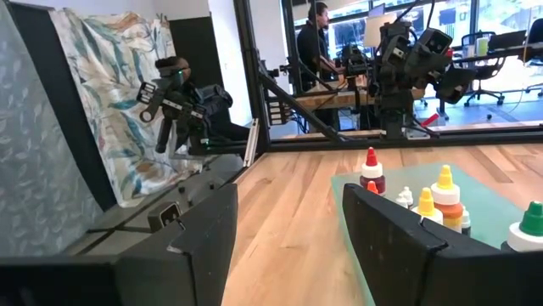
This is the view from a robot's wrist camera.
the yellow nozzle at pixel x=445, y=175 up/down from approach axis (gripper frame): 6.9 centimeters down.
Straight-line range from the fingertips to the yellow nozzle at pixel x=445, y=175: 25.1 centimeters.
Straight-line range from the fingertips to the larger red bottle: 30.0 centimeters.
